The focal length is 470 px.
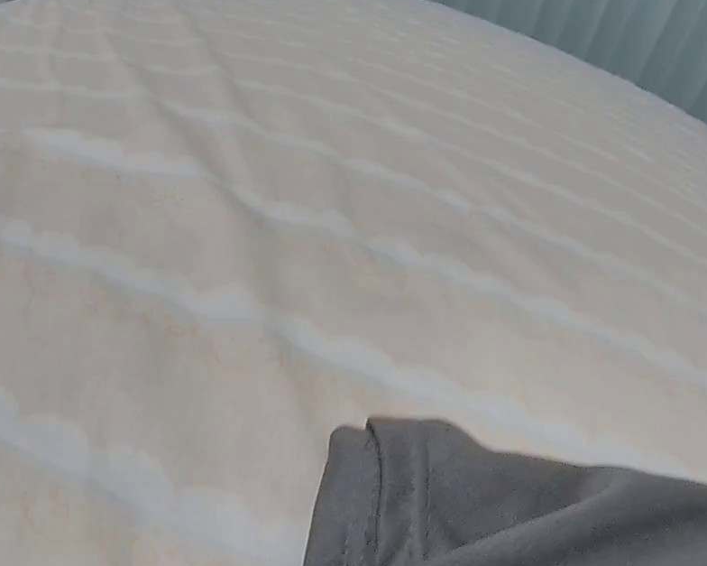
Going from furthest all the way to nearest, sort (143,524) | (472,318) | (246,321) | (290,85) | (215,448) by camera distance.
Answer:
(290,85) > (472,318) > (246,321) > (215,448) > (143,524)

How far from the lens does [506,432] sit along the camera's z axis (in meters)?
0.17

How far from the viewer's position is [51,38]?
40.0cm

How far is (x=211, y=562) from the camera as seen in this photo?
10.8 cm

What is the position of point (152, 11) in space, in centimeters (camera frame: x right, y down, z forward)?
(-23.9, -33.8, 51.7)

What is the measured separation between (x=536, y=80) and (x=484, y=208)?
19.14 inches

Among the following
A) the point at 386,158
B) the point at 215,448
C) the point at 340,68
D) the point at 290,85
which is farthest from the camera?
the point at 340,68

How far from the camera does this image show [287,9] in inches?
25.17

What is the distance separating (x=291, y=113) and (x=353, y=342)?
21.8cm

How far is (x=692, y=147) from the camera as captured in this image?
2.354ft

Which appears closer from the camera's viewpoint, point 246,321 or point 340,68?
point 246,321

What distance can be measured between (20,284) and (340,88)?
0.32 m

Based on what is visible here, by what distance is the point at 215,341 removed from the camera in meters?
0.17

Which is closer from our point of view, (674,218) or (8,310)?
(8,310)

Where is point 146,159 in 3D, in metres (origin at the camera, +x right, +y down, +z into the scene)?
(-0.113, -0.071, 0.247)

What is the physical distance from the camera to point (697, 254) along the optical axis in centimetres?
35.6

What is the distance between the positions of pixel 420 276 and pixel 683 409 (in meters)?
0.15

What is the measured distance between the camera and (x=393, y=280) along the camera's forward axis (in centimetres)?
21.8

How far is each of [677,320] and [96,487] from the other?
32.2cm

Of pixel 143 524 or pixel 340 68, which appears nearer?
pixel 143 524

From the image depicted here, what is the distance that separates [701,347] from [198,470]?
0.959 ft

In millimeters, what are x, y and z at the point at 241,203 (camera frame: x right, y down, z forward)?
(-56, -41, 235)

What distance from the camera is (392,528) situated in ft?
0.38
